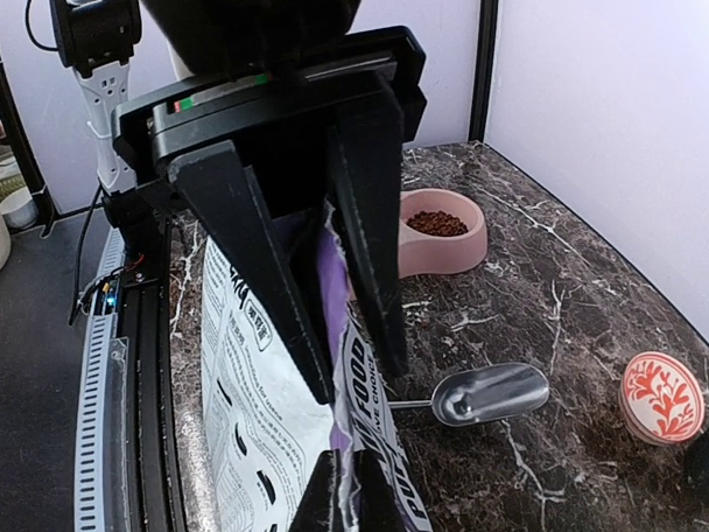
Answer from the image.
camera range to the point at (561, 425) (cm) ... 37.2
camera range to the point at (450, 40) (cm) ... 77.6
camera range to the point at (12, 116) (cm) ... 52.9
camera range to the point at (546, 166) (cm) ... 74.8
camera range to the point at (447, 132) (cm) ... 92.3
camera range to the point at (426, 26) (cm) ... 74.0
